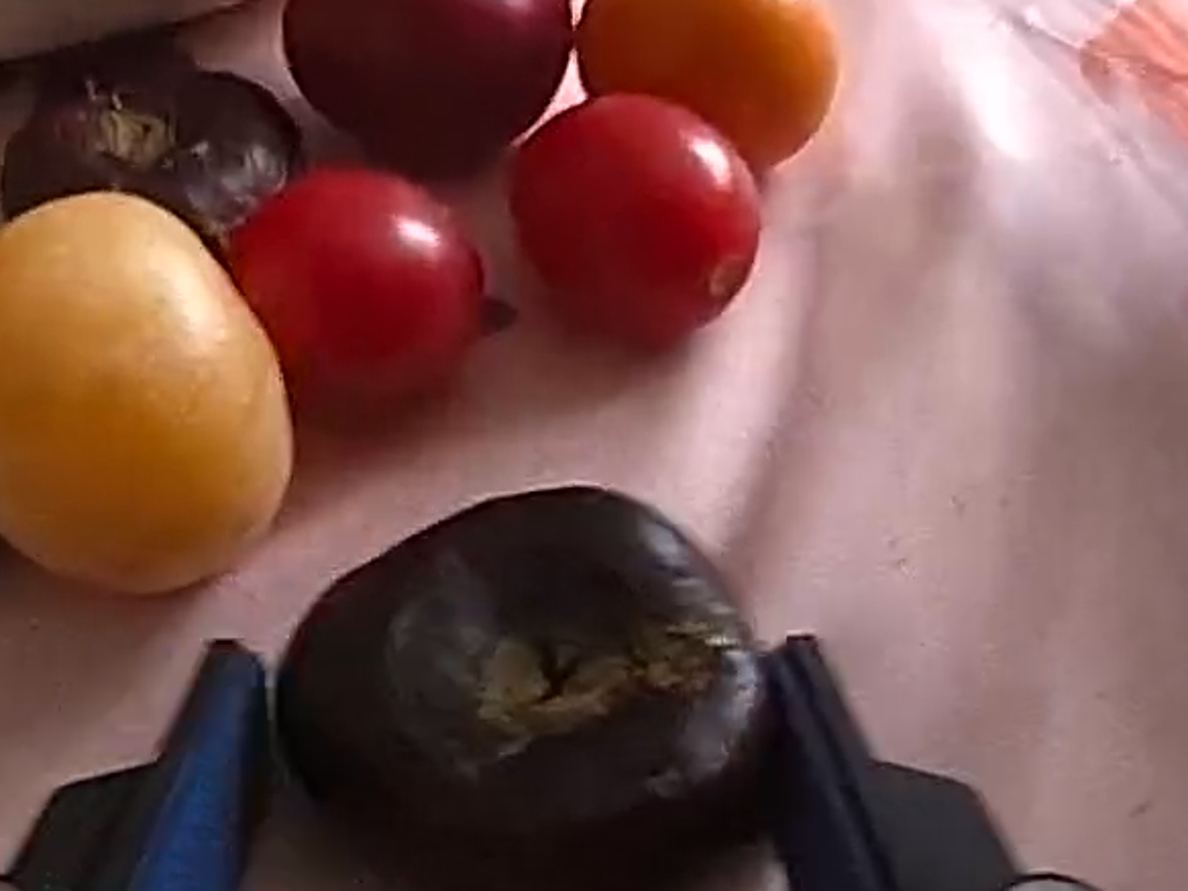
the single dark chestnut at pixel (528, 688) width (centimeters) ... 4.3
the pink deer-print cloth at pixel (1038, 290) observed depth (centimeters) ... 16.4
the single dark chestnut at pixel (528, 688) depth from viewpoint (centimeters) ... 10.7
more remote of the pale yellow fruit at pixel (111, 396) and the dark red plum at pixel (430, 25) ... dark red plum
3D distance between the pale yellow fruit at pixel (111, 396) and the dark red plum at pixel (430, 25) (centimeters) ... 7.3
